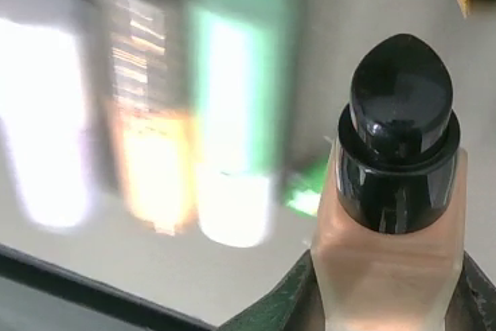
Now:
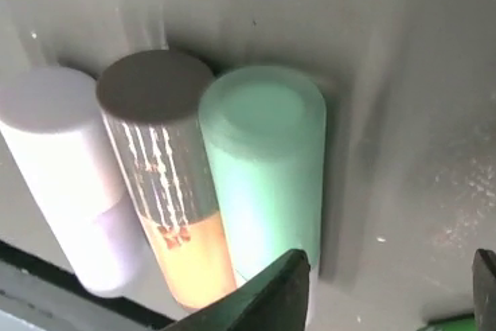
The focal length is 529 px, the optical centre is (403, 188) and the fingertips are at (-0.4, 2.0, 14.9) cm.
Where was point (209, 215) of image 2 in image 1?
[185, 114]
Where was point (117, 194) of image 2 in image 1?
[92, 116]
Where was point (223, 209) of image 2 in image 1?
[203, 98]
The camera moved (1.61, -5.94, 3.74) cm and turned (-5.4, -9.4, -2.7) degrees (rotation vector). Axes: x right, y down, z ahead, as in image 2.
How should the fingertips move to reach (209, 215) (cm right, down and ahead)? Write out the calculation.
Same point in image 1: (185, 114)
Lens distortion: small
With the camera's turn undone = (185, 114) rotated by (5.4, 9.4, 2.7) degrees = (283, 59)
Disparity in y = 59 - 215 = -156 px
Pixels from centre = 59 - 188 = -129 px
Depth = (focal length × move down - pixels from centre × move ahead) / disparity = (529 × (-5.94) - (-129) × 3.74) / (-156) = (-3142.26 - (-482.46)) / (-156) = -2659.8 / (-156) = 17.1 cm
Right of the camera = (x - centre x) × depth / focal length = (209 - 403) × 17.1 / 529 = -6.3 cm
Down from the camera = (y - centre y) × depth / focal length = (215 - 188) × 17.1 / 529 = 0.9 cm
Offset = (right, down, depth) - fingertips = (-6.3, 0.9, 17.1) - (-0.4, 2.0, 14.9) = (-5.9, -1.1, 2.2) cm
Between the fingers? no
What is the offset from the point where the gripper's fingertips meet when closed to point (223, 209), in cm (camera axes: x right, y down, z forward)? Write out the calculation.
Same point in image 1: (203, 98)
Lens distortion: small
With the camera's turn undone = (203, 98) rotated by (5.4, 9.4, 2.7) degrees = (300, 44)
Disparity in y = 44 - 209 = -165 px
Pixels from centre = 44 - 188 = -144 px
Depth = (focal length × move down - pixels from centre × move ahead) / disparity = (529 × (-5.94) - (-144) × 3.74) / (-165) = (-3142.26 - (-538.56)) / (-165) = -2603.7 / (-165) = 15.8 cm
Right of the camera = (x - centre x) × depth / focal length = (223 - 403) × 15.8 / 529 = -5.4 cm
Down from the camera = (y - centre y) × depth / focal length = (209 - 188) × 15.8 / 529 = 0.6 cm
Offset = (right, down, depth) - fingertips = (-5.4, 0.6, 15.8) - (-0.4, 2.0, 14.9) = (-5.0, -1.4, 0.9) cm
Between the fingers? no
